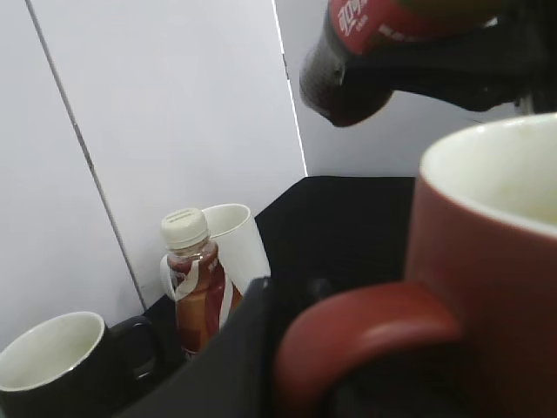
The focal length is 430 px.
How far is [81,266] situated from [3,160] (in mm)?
123

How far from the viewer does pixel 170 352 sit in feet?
1.346

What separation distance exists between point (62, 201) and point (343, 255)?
314 mm

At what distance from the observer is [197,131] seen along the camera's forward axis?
1.866ft

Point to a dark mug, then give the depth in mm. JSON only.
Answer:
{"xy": [52, 367], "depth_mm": 341}

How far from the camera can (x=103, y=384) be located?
315 millimetres

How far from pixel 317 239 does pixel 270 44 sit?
0.355 metres

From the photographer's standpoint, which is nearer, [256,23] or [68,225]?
[68,225]

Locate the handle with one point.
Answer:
[365,331]

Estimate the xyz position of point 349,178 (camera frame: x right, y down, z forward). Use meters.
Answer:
(0.127, -0.030, 0.769)

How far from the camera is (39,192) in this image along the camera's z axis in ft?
1.290

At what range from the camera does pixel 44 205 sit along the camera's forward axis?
1.304ft

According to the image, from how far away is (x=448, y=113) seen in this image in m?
0.668

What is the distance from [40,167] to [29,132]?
0.105ft

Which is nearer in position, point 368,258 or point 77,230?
point 77,230

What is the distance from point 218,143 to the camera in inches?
23.87

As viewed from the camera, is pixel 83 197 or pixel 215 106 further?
pixel 215 106

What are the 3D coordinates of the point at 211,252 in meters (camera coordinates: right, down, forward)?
(-0.050, 0.042, 0.314)

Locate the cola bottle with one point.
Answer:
(380,16)

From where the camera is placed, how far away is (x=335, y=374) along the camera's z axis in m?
0.068

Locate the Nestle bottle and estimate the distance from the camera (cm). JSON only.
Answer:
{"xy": [196, 282], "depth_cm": 31.0}
